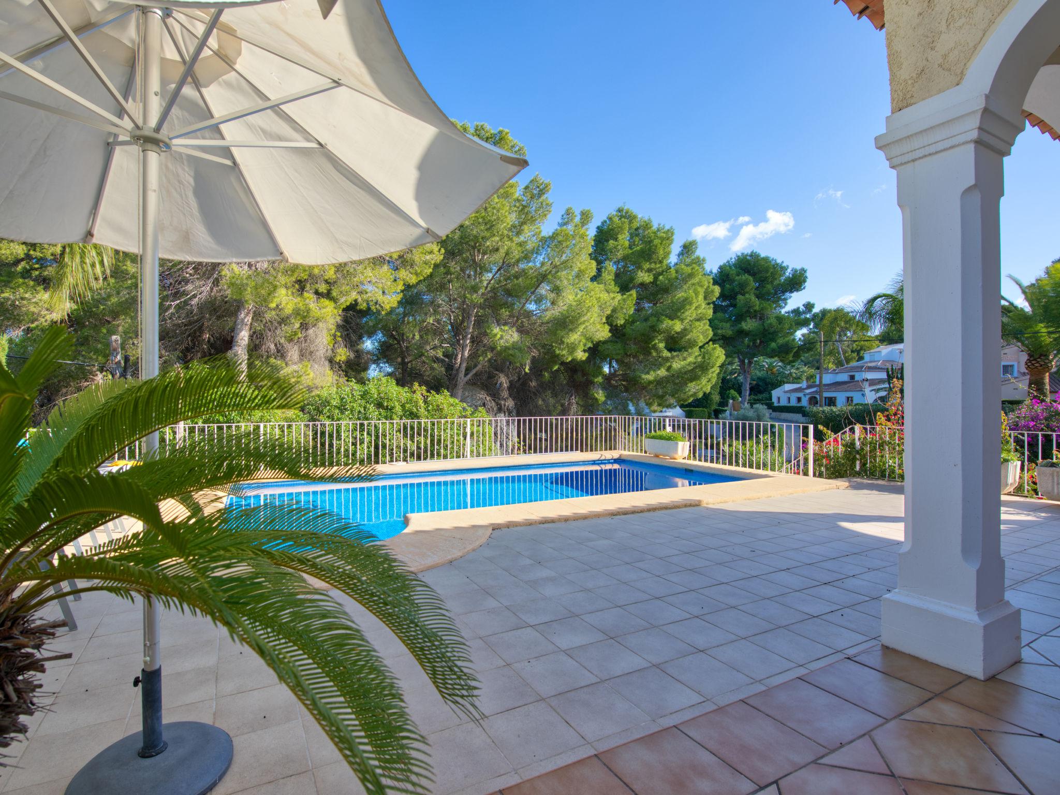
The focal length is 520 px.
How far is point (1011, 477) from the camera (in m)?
6.324
